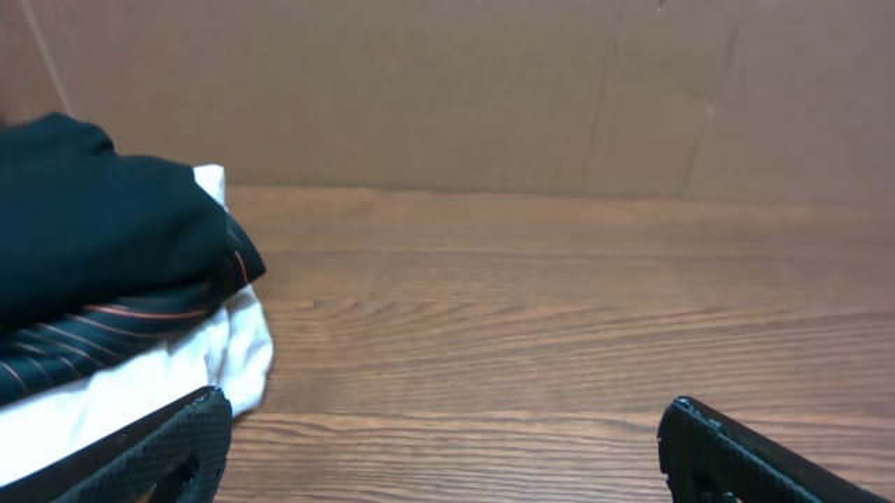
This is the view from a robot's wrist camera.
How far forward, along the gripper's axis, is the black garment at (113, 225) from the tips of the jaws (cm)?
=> 14.9 cm
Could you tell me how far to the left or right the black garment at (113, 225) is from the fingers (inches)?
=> left: 6.9 in
